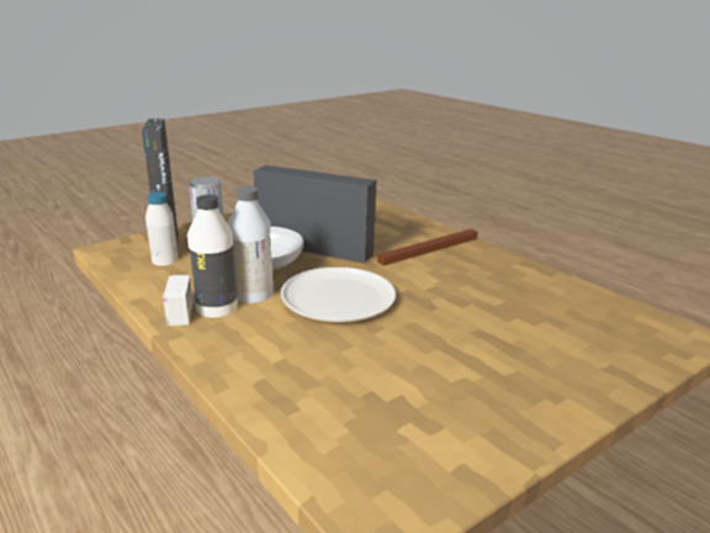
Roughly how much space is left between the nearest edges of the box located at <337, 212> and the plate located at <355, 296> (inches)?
2.1
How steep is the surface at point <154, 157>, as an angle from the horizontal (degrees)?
90
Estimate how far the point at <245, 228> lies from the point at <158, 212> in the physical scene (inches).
8.4
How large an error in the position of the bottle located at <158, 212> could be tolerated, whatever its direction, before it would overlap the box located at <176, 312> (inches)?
5.6
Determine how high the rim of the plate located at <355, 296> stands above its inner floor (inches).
0.4
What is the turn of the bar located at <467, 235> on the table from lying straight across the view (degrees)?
36
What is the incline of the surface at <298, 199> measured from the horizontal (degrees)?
90
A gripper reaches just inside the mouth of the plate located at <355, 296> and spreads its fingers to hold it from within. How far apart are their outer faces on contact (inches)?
6.5
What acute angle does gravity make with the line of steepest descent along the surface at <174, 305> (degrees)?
0
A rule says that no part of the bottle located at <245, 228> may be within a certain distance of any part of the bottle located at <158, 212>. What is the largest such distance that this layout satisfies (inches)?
6.0
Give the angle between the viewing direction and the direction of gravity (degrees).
65
